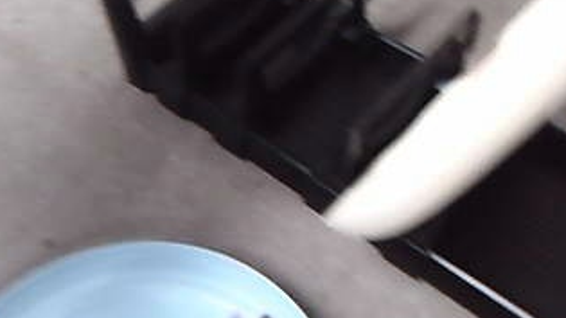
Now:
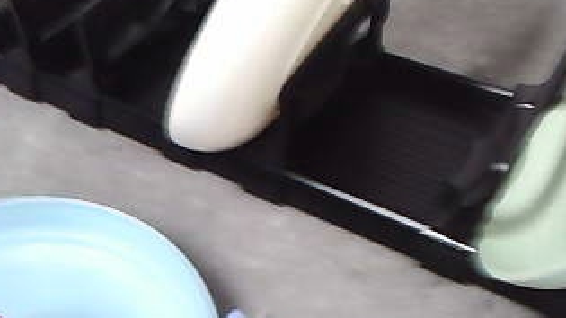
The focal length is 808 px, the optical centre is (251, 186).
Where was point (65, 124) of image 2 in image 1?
[210, 149]
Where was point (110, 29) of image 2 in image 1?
[269, 67]
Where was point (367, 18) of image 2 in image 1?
hidden
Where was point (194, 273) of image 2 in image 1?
out of view
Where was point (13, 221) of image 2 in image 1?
[156, 260]
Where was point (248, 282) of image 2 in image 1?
out of view
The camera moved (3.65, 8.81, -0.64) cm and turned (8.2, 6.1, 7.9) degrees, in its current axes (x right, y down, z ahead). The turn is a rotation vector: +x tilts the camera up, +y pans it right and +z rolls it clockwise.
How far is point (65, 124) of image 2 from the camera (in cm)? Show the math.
In image 1: (210, 149)
Lens distortion: small
Without the rotation = (210, 149) rotated by (-8.2, -6.1, -7.9) degrees = (126, 277)
Disparity in y = 277 − 124 = 153 px
Pixels from centre = 277 − 186 = 91 px
Depth = (focal length × move down − pixels from centre × move ahead) ÷ disparity = (808 × 8.81 − 91 × (-0.64)) ÷ 153 = (7118.48 − (-58.24)) ÷ 153 = 7176.72 ÷ 153 = 46.9 cm
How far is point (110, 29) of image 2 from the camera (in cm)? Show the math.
In image 1: (269, 67)
Lens distortion: small
Without the rotation = (269, 67) rotated by (-8.2, -6.1, -7.9) degrees = (175, 188)
Disparity in y = 188 − 29 = 159 px
Pixels from centre = 188 − 186 = 2 px
Depth = (focal length × move down − pixels from centre × move ahead) ÷ disparity = (808 × 8.81 − 2 × (-0.64)) ÷ 159 = (7118.48 − (-1.28)) ÷ 159 = 7119.76 ÷ 159 = 44.8 cm
